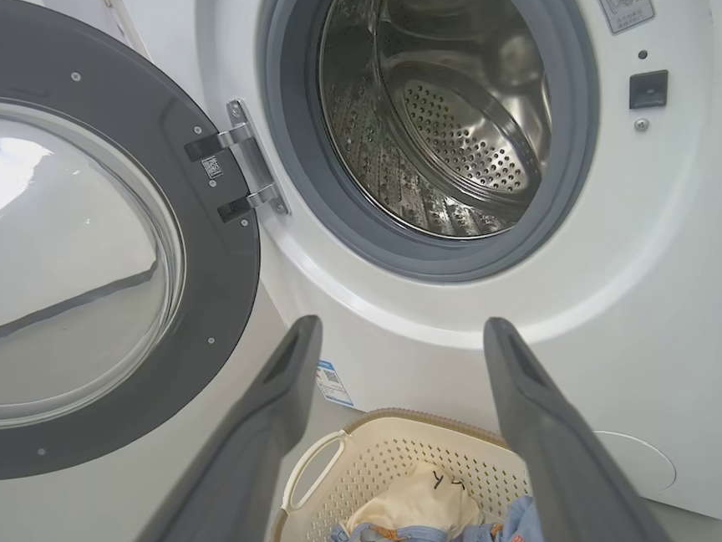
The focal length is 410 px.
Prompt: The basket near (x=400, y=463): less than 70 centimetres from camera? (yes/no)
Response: yes

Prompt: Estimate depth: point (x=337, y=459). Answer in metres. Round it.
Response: Its depth is about 0.48 metres.

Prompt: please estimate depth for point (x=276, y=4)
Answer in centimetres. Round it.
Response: Depth: 35 centimetres.

